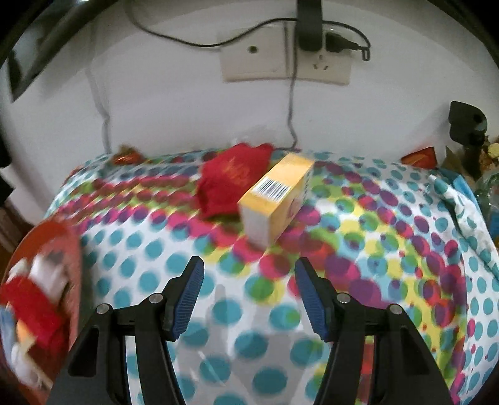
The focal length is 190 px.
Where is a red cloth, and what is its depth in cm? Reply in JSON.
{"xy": [229, 174], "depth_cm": 18.2}
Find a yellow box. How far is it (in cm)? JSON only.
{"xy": [269, 206], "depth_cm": 14.3}
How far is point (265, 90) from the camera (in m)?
0.225
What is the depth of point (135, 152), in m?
0.323
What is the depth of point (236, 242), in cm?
18.3
